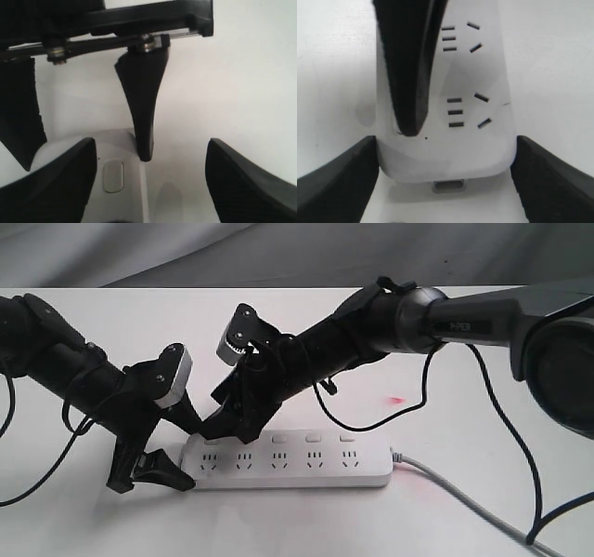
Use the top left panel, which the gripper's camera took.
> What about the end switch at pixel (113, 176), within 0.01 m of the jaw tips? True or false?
false
